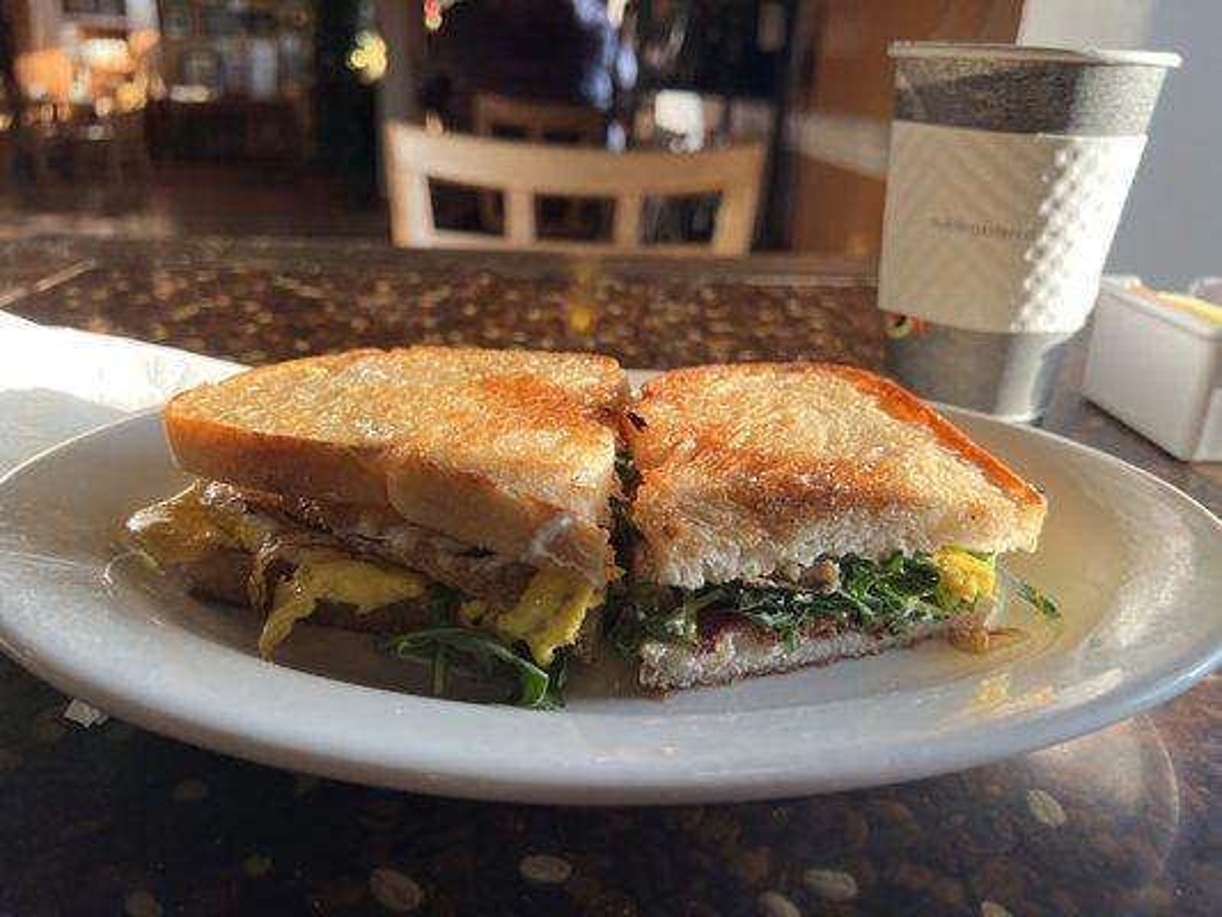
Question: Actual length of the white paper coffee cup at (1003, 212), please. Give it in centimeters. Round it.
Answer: 11 centimetres.

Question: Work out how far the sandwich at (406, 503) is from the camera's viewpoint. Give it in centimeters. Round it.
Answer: 38 centimetres.

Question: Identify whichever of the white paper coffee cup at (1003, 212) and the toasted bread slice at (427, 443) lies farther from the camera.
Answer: The white paper coffee cup.

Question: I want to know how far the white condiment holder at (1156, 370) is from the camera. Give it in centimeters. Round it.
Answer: 49 centimetres.

